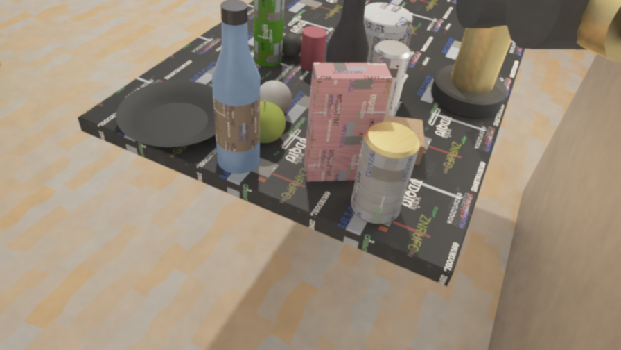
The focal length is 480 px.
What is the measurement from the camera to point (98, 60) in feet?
6.78

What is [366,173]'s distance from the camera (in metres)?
0.58

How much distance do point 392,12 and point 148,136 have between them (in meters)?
0.42

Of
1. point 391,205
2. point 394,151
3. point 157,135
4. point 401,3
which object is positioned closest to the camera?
point 394,151

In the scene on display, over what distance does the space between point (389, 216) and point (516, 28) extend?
26.1cm

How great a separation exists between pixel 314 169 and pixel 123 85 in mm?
1533

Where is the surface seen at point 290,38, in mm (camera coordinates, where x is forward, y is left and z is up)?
(891, 38, 253)

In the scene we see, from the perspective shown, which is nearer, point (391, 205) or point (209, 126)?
point (391, 205)

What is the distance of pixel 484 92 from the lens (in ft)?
2.67

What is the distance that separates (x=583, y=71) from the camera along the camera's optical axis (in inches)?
91.83

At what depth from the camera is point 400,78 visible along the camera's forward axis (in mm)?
712

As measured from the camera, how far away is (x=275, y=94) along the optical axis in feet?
2.42

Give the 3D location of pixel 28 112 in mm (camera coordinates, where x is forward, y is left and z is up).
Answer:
(1769, 1037, 228)

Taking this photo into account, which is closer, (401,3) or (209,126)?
(209,126)

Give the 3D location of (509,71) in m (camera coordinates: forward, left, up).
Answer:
(0.950, -0.394, 0.205)

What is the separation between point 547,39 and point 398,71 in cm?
25.7

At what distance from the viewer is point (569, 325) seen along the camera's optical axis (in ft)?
2.34

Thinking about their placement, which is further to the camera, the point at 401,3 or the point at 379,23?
the point at 401,3

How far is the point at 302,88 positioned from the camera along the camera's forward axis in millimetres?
846

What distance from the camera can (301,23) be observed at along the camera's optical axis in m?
1.03

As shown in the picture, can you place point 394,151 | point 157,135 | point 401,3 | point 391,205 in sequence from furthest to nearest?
1. point 401,3
2. point 157,135
3. point 391,205
4. point 394,151

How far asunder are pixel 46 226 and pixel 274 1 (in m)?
1.02

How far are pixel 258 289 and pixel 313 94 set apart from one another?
831 millimetres
